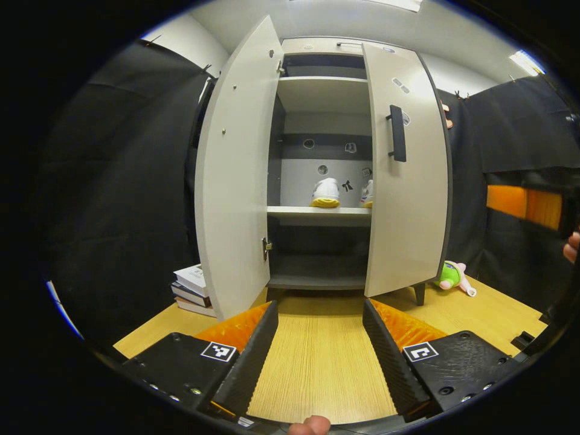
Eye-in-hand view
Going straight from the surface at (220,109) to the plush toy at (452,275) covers 746 millimeters.
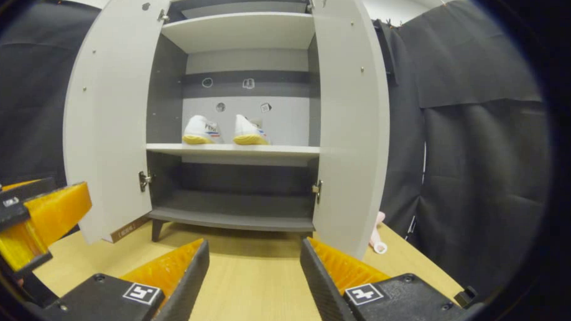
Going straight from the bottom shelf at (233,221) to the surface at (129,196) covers 270 millimeters.
